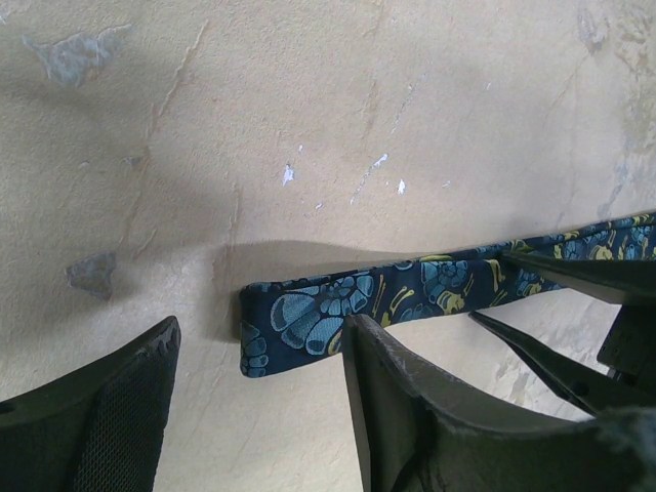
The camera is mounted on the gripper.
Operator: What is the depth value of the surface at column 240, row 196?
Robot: 173 mm
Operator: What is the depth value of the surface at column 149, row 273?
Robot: 158 mm
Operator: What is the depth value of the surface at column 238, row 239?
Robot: 178 mm
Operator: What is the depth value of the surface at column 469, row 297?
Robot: 278 mm
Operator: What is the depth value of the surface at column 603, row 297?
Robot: 275 mm
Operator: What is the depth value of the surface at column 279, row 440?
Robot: 227 mm
